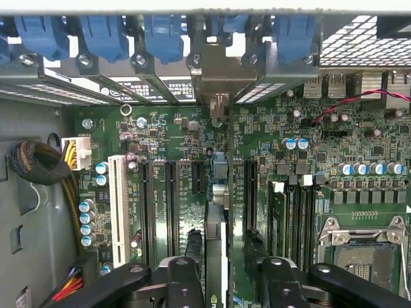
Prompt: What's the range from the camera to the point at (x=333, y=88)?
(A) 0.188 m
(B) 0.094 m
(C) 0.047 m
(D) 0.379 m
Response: A

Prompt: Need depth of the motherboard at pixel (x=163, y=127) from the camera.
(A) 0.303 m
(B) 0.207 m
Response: B

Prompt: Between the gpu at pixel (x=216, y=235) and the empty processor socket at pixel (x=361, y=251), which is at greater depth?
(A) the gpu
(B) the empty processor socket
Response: B

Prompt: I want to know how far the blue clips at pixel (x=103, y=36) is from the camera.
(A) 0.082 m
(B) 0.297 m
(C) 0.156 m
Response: A

